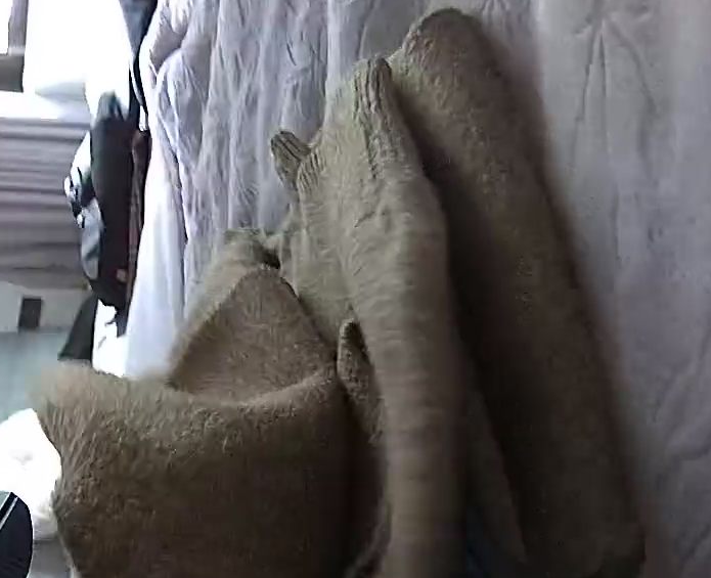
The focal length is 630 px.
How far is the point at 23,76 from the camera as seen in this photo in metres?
1.91

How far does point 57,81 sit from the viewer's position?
1.84 meters

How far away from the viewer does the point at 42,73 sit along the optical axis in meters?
1.80

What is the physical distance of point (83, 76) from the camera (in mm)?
1858

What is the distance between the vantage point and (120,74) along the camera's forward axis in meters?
0.94

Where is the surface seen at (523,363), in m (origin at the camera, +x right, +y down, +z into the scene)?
(0.031, 0.013, 0.113)

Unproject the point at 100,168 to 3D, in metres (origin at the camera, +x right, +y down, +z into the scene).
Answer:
(-0.383, -0.191, 0.898)

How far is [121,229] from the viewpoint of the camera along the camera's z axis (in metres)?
0.92

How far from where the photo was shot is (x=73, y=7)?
1677 millimetres

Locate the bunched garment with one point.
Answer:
(207, 457)

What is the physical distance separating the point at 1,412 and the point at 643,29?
190.7 centimetres

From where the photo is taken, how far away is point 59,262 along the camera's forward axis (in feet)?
7.74
